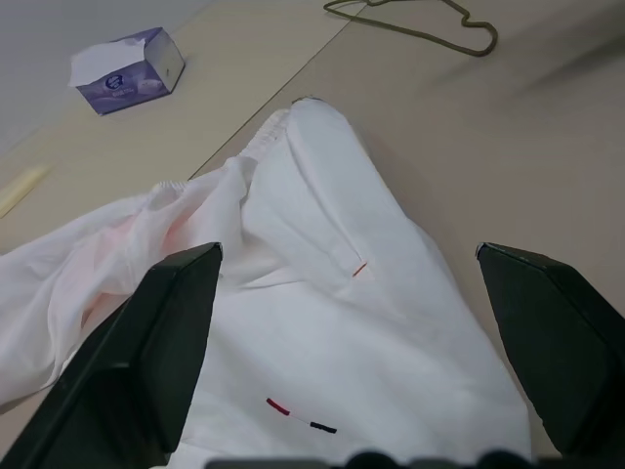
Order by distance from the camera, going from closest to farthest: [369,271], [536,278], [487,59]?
[536,278] < [369,271] < [487,59]

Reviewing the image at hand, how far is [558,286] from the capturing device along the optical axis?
0.07m

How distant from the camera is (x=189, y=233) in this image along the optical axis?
25.5 cm

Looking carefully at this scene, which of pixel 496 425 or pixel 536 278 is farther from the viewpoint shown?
pixel 496 425

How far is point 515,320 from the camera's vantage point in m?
0.09

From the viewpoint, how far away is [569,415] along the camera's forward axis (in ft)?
0.22

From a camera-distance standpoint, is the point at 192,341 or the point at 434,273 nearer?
the point at 192,341

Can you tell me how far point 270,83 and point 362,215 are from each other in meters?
0.29

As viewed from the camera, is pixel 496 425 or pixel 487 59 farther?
pixel 487 59

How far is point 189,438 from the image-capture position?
0.18 m

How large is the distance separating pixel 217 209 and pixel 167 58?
373mm

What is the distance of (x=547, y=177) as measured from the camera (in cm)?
22.3

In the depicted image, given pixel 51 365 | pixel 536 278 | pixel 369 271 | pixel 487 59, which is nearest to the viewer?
pixel 536 278

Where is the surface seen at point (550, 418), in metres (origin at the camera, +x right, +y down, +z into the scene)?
(0.046, 0.036, 0.074)

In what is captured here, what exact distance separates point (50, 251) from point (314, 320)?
0.25 meters

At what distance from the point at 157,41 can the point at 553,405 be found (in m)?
0.58

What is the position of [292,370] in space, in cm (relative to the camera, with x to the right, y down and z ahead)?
(-1.0, 6.7, 18.9)

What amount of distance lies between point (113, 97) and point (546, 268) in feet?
1.85

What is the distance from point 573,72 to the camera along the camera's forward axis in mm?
280

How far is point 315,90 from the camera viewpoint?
389 millimetres

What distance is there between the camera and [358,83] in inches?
14.47

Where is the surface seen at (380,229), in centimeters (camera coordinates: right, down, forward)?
(3.4, -0.3, 19.5)

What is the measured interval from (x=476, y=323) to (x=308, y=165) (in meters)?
0.12
